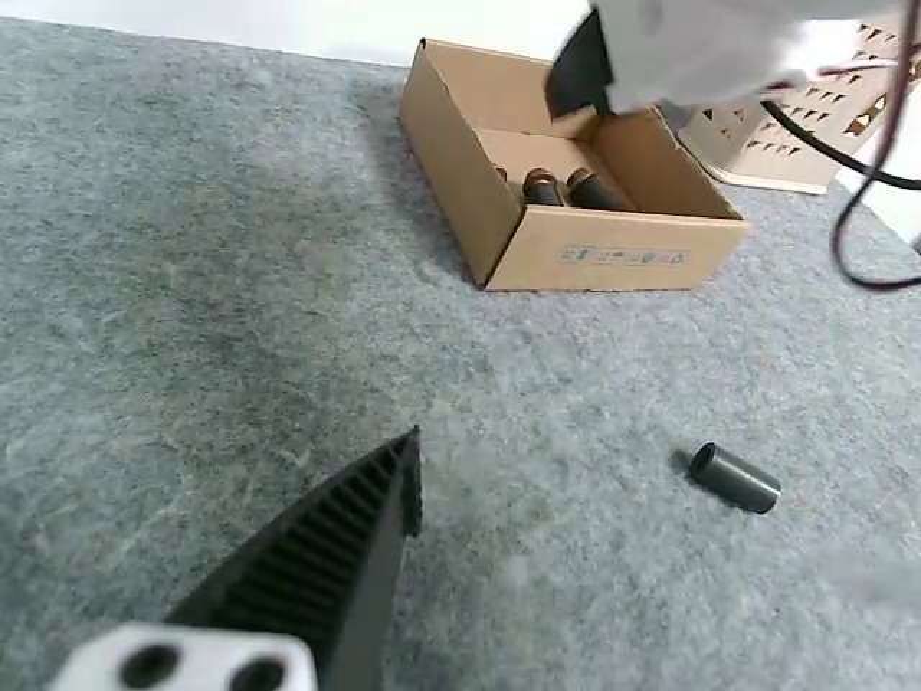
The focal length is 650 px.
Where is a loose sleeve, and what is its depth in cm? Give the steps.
Position in the image: (734, 480)
Opposite edges: (724, 498), (745, 460)
Size in pixels = sqrt((745 - 724)^2 + (498 - 460)^2) = 43 px
Actual size ≈ 1.9 cm
Depth = focal length * actual size / size in pixels = 650 * 1.9 / 43 = 28.7 cm
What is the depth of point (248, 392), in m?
0.237
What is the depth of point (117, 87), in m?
0.323
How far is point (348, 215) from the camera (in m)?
0.324
